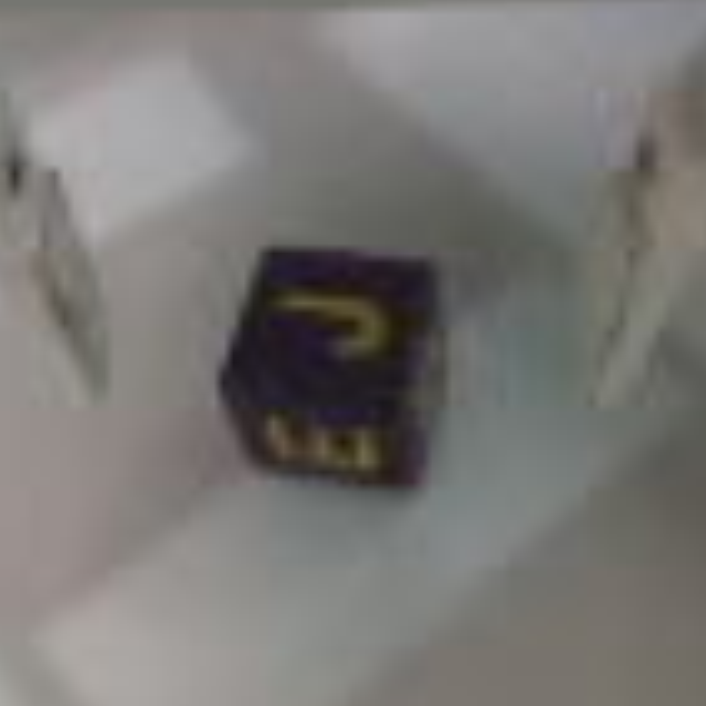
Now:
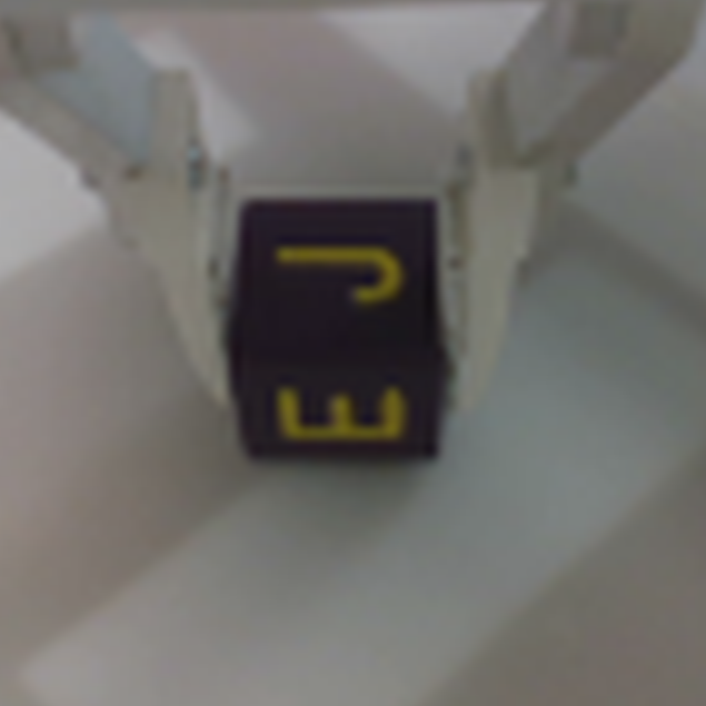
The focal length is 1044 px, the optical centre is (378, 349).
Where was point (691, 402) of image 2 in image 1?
[635, 414]
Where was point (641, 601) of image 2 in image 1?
[576, 593]
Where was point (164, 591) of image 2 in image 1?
[162, 576]
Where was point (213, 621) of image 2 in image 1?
[204, 603]
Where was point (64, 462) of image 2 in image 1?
[79, 459]
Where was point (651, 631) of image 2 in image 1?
[582, 620]
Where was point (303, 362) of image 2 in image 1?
[282, 382]
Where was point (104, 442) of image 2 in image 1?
[114, 442]
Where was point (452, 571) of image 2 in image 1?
[412, 563]
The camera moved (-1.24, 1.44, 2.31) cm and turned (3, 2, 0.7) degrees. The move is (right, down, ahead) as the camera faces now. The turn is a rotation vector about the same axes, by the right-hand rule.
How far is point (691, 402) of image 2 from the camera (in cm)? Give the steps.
In image 1: (635, 414)
Lens distortion: small
Without the rotation = (635, 414) rotated by (-3, -2, -0.7) degrees = (599, 465)
Disparity in x = 599 - 691 = -92 px
Pixels from centre = 599 - 378 = 221 px
Depth = (focal length * move right - pixels from centre * move ahead) / disparity = (1044 * (-1.24) - 221 * 2.31) / (-92) = (-1294.56 - 510.51) / (-92) = -1805.07 / (-92) = 19.6 cm
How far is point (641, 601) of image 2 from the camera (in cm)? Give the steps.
In image 1: (576, 593)
Lens distortion: small
Without the rotation = (576, 593) rotated by (-3, -2, -0.7) degrees = (544, 647)
Disparity in x = 544 - 641 = -97 px
Pixels from centre = 544 - 378 = 166 px
Depth = (focal length * move right - pixels from centre * move ahead) / disparity = (1044 * (-1.24) - 166 * 2.31) / (-97) = (-1294.56 - 383.46) / (-97) = -1678.02 / (-97) = 17.3 cm
